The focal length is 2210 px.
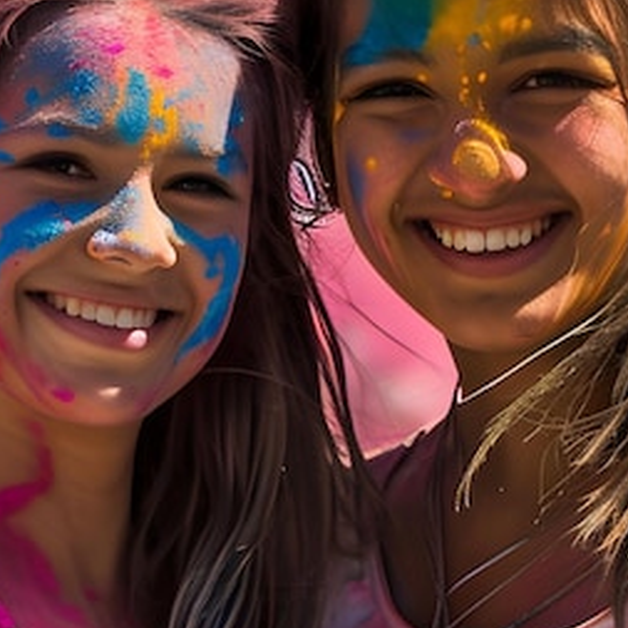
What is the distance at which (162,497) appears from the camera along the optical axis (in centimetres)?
239

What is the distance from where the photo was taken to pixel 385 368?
6.88 meters

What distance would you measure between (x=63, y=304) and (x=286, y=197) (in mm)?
308

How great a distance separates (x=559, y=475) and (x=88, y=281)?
51 centimetres

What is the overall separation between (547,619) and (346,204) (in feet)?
1.53

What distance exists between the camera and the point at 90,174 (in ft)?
6.97

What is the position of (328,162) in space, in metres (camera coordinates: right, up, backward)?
(0.02, 0.16, -2.35)

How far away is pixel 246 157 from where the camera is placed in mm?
2195

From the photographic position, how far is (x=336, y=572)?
2357mm

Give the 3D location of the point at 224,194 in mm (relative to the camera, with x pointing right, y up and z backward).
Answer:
(-89, 118, -2184)

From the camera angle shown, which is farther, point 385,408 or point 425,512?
point 385,408

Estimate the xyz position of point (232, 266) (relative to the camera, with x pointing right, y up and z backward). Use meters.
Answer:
(-0.08, 0.05, -2.18)

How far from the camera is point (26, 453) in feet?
7.29

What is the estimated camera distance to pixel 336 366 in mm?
2478

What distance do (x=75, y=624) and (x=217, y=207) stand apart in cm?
43

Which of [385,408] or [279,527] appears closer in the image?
[279,527]

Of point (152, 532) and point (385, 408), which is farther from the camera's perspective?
point (385, 408)

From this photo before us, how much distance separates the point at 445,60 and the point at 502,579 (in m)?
0.52

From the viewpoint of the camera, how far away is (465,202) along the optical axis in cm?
210

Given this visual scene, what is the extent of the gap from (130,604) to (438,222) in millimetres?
521

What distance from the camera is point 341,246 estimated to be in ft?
8.52
